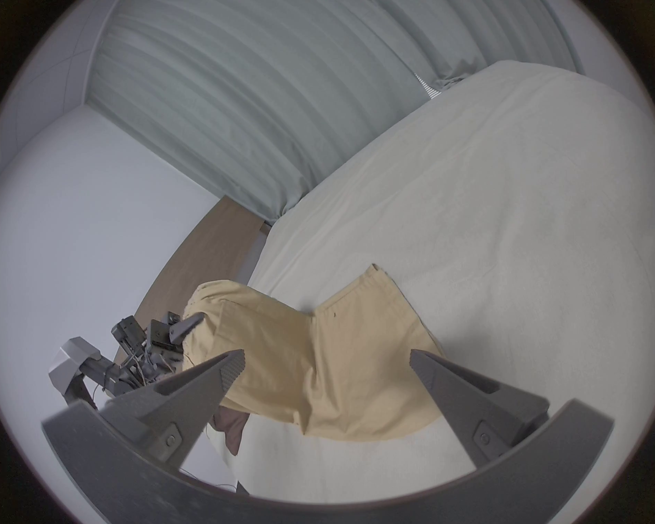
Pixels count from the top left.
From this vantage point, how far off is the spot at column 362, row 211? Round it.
About 20 inches.

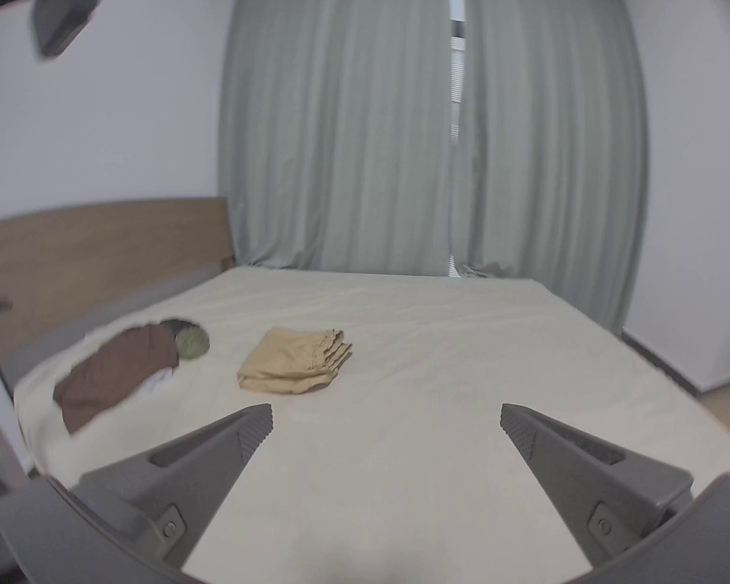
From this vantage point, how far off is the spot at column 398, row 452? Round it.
About 14 inches.

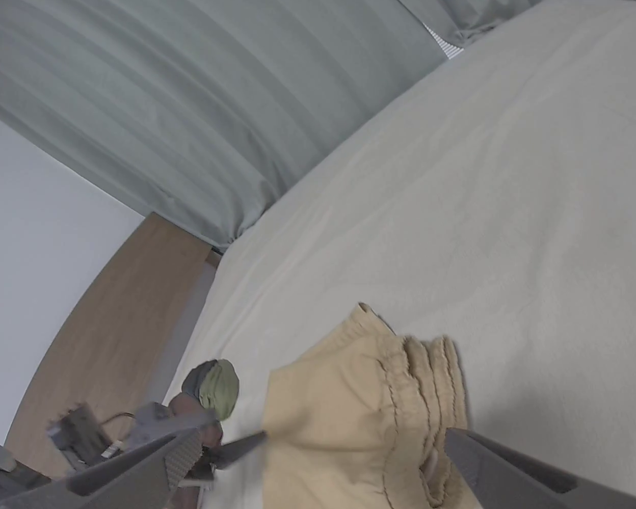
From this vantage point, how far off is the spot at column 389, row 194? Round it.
About 20 inches.

